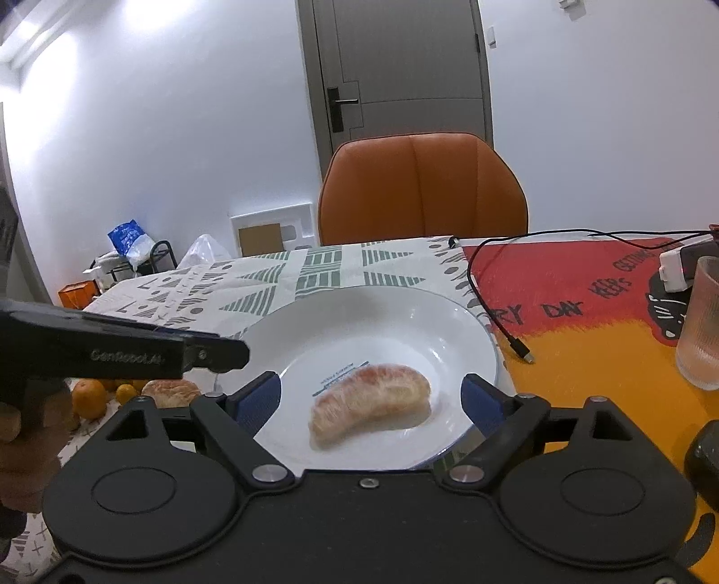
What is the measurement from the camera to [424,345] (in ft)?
0.929

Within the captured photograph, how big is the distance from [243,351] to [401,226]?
0.636m

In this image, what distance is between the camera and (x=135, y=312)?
1.419 feet

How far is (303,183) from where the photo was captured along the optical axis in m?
1.664

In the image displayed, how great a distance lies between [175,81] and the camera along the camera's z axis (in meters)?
1.342

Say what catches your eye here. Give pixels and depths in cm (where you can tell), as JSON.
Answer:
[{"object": "black cable", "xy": [494, 315]}, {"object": "grey door", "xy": [395, 76], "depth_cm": 138.9}, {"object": "orange chair", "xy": [422, 188], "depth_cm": 77.0}, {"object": "pomelo segment", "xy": [370, 404], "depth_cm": 22.5}]

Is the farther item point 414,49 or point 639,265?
point 414,49

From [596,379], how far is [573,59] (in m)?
0.985

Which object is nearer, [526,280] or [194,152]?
[526,280]

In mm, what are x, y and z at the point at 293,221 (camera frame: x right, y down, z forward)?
(-405, -405, 1737)

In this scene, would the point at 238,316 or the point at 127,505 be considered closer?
the point at 127,505

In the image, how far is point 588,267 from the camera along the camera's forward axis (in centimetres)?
40.2

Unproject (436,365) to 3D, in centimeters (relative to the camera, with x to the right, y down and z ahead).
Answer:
(5.4, 5.5, 26.2)

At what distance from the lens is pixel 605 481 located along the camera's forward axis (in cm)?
4.5

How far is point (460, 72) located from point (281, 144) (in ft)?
3.242

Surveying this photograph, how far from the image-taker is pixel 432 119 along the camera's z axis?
58.78 inches

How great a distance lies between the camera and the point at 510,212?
0.708m

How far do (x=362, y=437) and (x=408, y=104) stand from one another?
1.638 m
